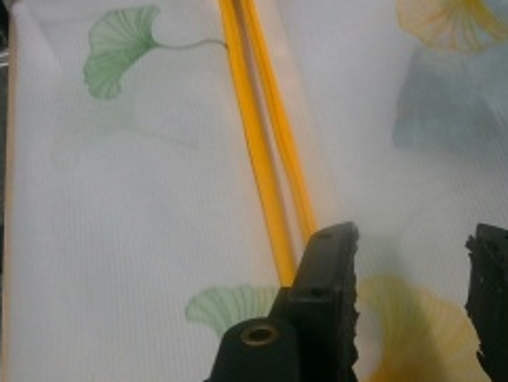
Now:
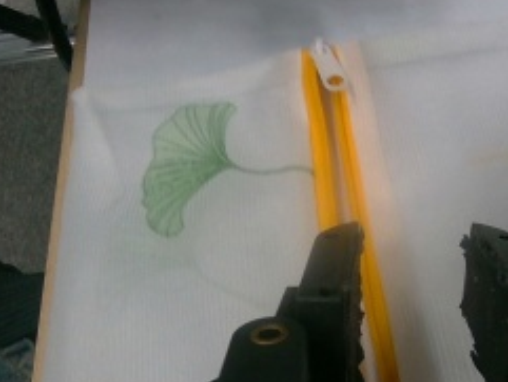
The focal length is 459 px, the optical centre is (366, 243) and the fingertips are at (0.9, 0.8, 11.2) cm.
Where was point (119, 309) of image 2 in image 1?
[72, 160]
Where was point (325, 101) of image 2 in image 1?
out of view
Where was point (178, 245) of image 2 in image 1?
[118, 106]
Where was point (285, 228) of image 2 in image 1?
[207, 86]
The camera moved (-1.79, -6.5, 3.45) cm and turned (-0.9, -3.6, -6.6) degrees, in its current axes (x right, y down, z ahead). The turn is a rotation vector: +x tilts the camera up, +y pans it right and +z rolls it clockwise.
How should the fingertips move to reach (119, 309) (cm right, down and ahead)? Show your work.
Match in image 1: (72, 160)
Lens distortion: small
Without the rotation = (72, 160) rotated by (0.9, 3.6, 6.6) degrees = (121, 125)
Parallax in y = 125 - 309 = -184 px
Pixels from centre = 125 - 243 = -118 px
Depth = (focal length · move down - pixels from centre · move ahead) / parallax = (459 · (-6.5) - (-118) · 3.45) / (-184) = (-2983.5 - (-407.1)) / (-184) = -2576.4 / (-184) = 14.0 cm
Right of the camera = (x - centre x) · depth / focal length = (119 - 366) · 14.0 / 459 = -7.5 cm
Down from the camera = (y - centre y) · depth / focal length = (309 - 243) · 14.0 / 459 = 2.0 cm
Offset = (right, down, depth) - fingertips = (-7.5, 2.0, 14.0) - (0.9, 0.8, 11.2) = (-8.4, 1.2, 2.8) cm
Between the fingers? no
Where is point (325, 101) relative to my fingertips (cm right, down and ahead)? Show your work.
Match in image 1: out of view, so can't triangulate
Depth by eye ≈ 16.1 cm
Right of the camera = (x - centre x) · depth / focal length = (325 - 366) · 16.1 / 459 = -1.4 cm
Down from the camera = (y - centre y) · depth / focal length = (101 - 243) · 16.1 / 459 = -5.0 cm
Offset = (right, down, depth) - fingertips = (-1.4, -5.0, 16.1) - (0.9, 0.8, 11.2) = (-2.3, -5.8, 4.9) cm
Between the fingers? no
